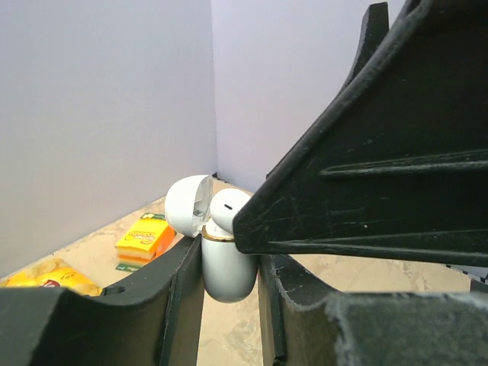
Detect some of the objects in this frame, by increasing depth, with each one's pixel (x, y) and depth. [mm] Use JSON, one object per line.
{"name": "yellow and orange package", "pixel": [52, 272], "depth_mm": 516}
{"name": "yellow and orange package", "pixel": [151, 235], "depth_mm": 582}

